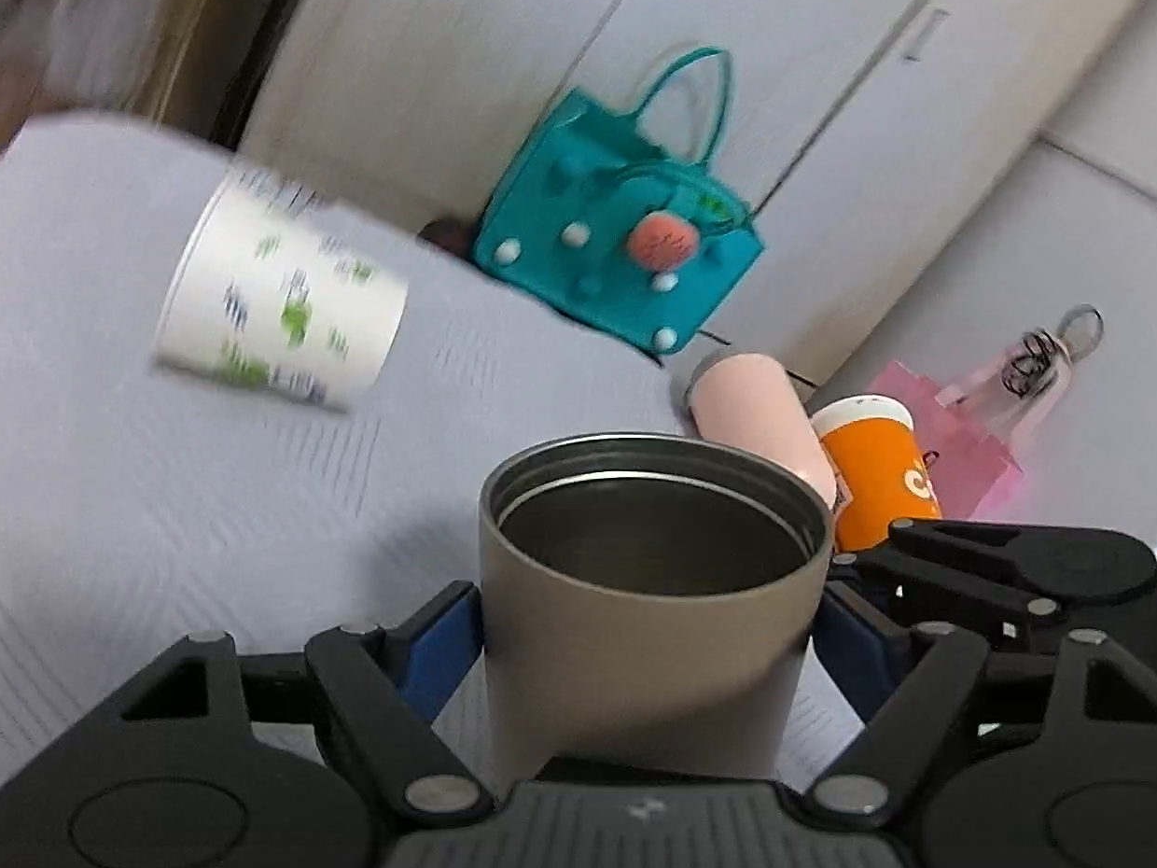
<question>Please identify which of the teal bag located at column 615, row 227 and the tan cup located at column 648, row 600 is nearest the camera. Return JSON.</question>
<answer>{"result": "tan cup"}</answer>
<question>What's nearer the camera in this picture, the desk located at column 74, row 460 or the white paper cup located at column 279, row 320? Return JSON.</question>
<answer>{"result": "desk"}</answer>
<question>What's the depth of the orange cup located at column 881, row 474 in this frame? Report lengths in meters. No need to be exact. Return JSON.</question>
<answer>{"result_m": 0.41}</answer>
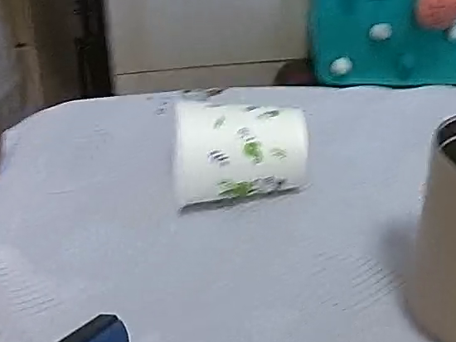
<question>What's the depth of the leafy white cup located at column 243, row 155 in this frame? Report lengths in meters. No need to be exact. Return JSON.</question>
<answer>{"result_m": 0.37}</answer>
